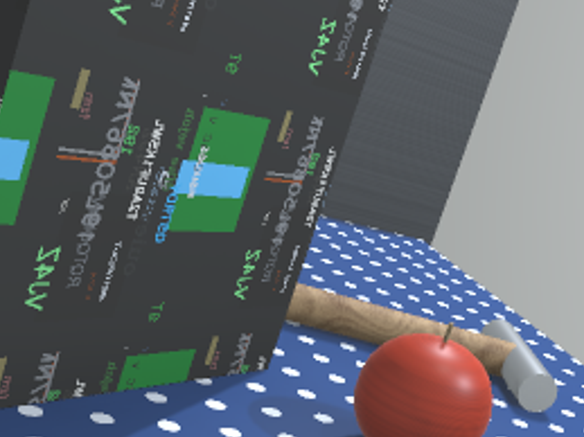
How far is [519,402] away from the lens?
633mm

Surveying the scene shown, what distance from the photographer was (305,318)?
0.659 m

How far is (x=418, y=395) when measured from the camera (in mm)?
470

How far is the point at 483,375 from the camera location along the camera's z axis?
1.606 feet

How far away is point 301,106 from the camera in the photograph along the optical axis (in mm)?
510

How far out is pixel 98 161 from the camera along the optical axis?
0.433 m
